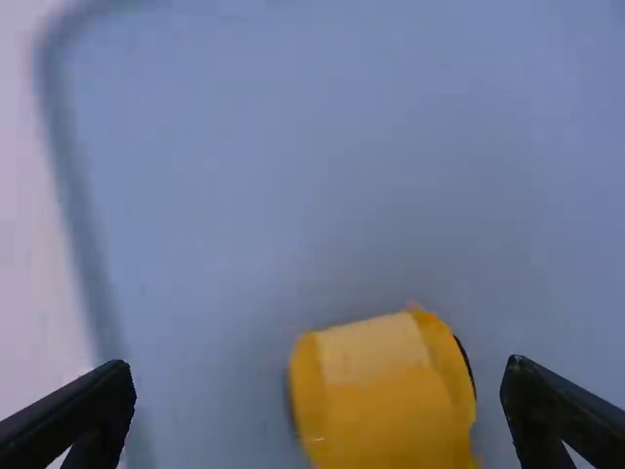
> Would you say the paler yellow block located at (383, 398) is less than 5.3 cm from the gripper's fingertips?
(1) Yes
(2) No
1
